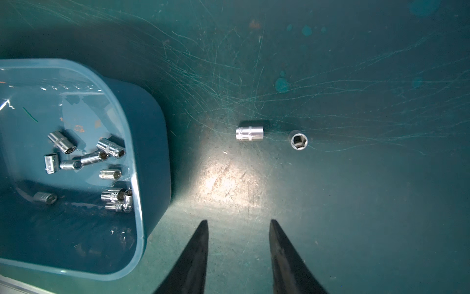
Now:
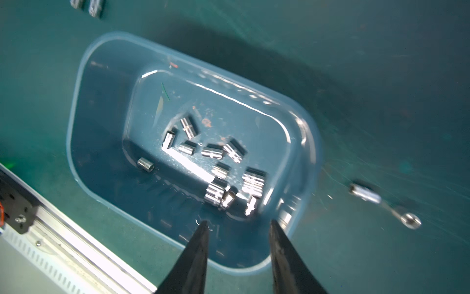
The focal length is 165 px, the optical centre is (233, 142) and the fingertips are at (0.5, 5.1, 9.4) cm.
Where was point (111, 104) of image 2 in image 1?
out of view
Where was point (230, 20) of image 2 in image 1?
[51, 10]
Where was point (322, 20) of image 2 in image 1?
out of view
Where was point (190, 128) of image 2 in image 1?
[61, 142]
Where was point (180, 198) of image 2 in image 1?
[91, 218]
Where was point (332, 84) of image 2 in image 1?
[173, 29]
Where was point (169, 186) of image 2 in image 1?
[75, 210]
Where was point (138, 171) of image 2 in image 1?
[44, 208]
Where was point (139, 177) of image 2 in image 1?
[49, 213]
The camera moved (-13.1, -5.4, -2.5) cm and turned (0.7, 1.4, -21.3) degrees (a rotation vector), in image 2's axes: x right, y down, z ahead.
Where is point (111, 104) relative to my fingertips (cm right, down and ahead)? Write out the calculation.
Same point in image 1: out of view, so can't triangulate
Depth by eye ≈ 20.1 cm
Right of the camera ≈ -15.0 cm
Down from the camera ≈ -4.3 cm
From the fingertips = (right, down, depth) - fingertips = (-15.0, -4.3, 20.1) - (0.5, 5.1, 9.4) = (-15.5, -9.4, 10.7) cm
Between the fingers? no
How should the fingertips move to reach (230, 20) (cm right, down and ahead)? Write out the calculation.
Same point in image 1: (51, 10)
Lens distortion: small
With the camera's turn undone = (51, 10) rotated by (-0.7, -1.4, 21.3) degrees = (106, -48)
Shift in x = 106 - 230 = -124 px
Pixels from centre = 106 - 233 = -127 px
Depth = (focal length × move right - pixels from centre × move ahead) / shift = (165 × (-13.1) - (-127) × (-2.5)) / (-124) = (-2161.5 - 317.5) / (-124) = -2479 / (-124) = 20.0 cm
Right of the camera ≈ -0.3 cm
Down from the camera ≈ -13.8 cm
From the fingertips = (right, down, depth) - fingertips = (-0.3, -13.8, 20.0) - (0.5, 5.1, 9.4) = (-0.8, -18.9, 10.6) cm
Between the fingers? no
